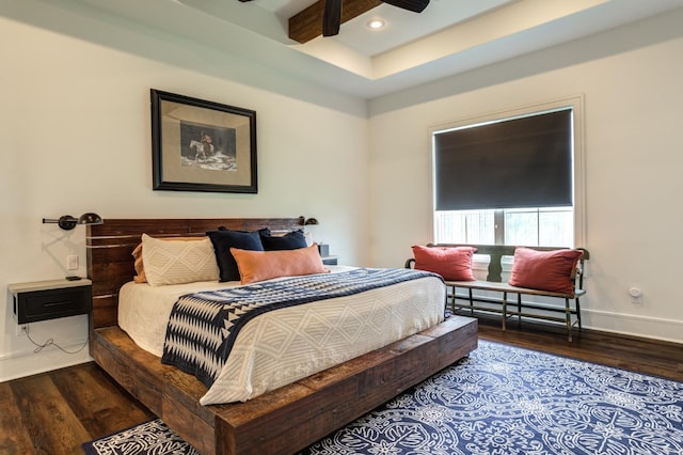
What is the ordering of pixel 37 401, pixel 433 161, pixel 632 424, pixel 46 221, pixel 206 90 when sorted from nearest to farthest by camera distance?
pixel 632 424
pixel 37 401
pixel 46 221
pixel 206 90
pixel 433 161

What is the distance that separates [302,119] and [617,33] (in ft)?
10.8

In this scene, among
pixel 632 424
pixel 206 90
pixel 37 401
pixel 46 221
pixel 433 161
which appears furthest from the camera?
pixel 433 161

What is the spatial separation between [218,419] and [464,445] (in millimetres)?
1190

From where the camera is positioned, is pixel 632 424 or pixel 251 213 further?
pixel 251 213

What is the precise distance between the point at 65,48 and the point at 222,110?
1315 mm

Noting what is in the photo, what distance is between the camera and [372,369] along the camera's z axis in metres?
2.15

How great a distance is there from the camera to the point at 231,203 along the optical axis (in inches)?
159

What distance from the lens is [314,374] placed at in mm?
1992

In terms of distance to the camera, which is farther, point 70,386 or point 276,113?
point 276,113

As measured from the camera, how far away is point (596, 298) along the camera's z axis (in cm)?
378

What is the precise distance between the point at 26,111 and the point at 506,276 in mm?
4639

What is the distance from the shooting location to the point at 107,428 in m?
2.11

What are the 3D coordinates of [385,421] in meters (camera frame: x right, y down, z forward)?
(0.24, 1.07, 2.15)

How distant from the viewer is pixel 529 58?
13.7 feet

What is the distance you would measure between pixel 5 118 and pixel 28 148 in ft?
0.78

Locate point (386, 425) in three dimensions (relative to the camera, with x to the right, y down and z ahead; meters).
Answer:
(0.25, 1.07, 2.10)

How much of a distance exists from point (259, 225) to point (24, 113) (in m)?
2.12

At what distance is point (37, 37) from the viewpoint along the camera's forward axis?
115 inches

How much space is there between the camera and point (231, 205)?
4047mm

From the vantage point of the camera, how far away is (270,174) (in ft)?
14.5

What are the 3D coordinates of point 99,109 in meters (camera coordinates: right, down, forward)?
(-1.98, -0.97, 3.19)
